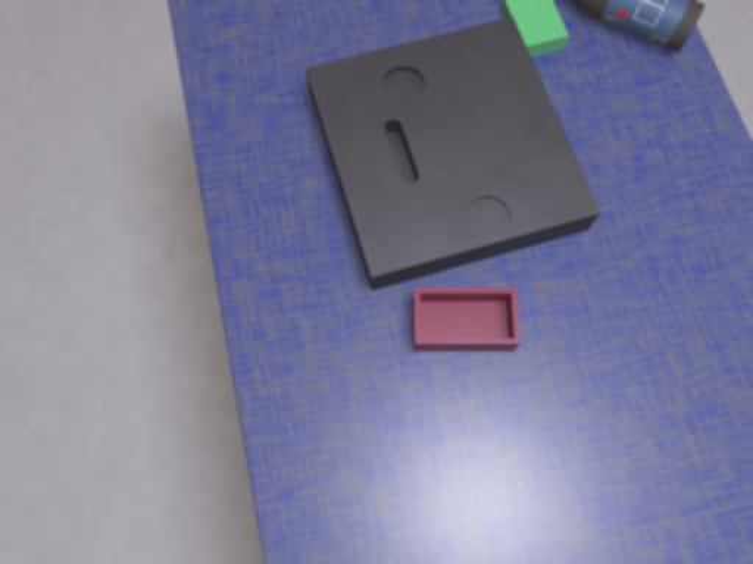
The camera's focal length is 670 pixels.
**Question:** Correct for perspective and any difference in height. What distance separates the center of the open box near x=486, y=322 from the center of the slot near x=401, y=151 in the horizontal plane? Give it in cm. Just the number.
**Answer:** 15.9

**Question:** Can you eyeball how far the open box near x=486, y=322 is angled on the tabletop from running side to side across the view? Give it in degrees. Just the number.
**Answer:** 0

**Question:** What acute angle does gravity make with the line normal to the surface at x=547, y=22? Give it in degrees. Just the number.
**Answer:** 0

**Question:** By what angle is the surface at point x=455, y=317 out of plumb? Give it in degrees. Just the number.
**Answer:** 90

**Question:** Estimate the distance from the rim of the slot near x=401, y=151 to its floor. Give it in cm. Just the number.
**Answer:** 2.2

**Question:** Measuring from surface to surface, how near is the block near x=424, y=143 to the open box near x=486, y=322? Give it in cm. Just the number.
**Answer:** 1.6

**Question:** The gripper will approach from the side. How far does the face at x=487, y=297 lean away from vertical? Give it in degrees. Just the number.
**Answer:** 8

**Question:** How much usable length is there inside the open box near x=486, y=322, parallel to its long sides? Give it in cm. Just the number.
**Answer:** 7.7

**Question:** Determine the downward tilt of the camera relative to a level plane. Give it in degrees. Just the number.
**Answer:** 71

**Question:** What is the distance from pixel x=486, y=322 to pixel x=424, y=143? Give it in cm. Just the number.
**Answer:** 16.9

